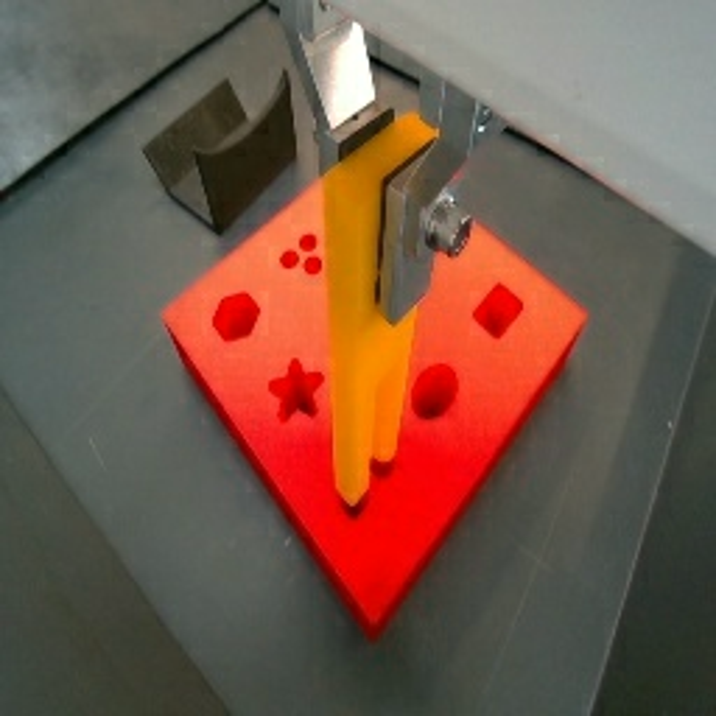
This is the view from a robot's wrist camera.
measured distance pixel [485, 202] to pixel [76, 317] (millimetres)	404
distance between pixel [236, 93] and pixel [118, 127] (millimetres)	144
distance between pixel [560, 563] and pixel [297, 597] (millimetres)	178
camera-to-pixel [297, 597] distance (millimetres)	290
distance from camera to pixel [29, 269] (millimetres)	427
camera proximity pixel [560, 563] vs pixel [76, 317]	pixel [560, 563]
